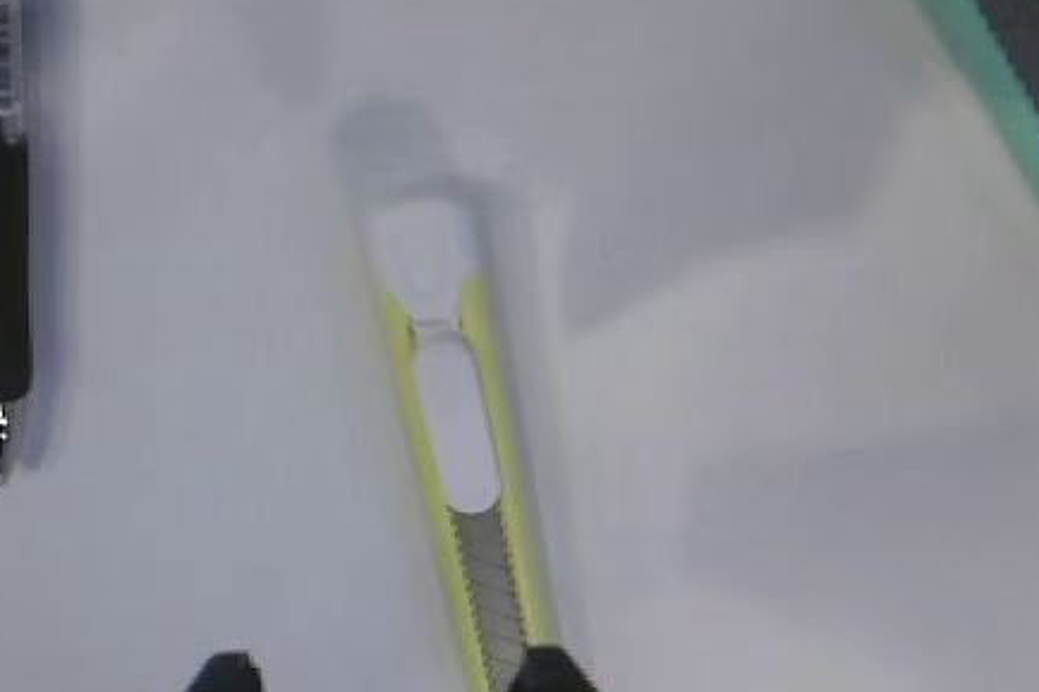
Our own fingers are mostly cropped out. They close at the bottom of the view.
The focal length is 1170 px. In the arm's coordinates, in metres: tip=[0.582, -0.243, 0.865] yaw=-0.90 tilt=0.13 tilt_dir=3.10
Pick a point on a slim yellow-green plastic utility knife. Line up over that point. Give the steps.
Slim yellow-green plastic utility knife: at (463, 484)
Going straight down, the gripper lands at: (405, 421)
Error right in the picture ≈ 0.009 m
Error up in the picture ≈ -0.010 m
Picture right, in the arm's axes = (cos(yaw), sin(yaw)) = (cos(-0.90), sin(-0.90)) = (0.622, -0.783)
Picture up, in the arm's axes = (-sin(yaw), cos(yaw)) = (0.783, 0.622)
Move = error right × picture right + error up × picture up = 0.009 × (0.622, -0.783) + (-0.010) × (0.783, 0.622) = (-0.002, -0.013) m
Target = tip + move = (0.582, -0.243) + (-0.002, -0.013) = (0.580, -0.256) m
Length of the move = √((-0.002)² + (-0.013)²) = 0.013 m
Lined up to begin with (within 0.02 m)? 0.013 < 0.02, so yes
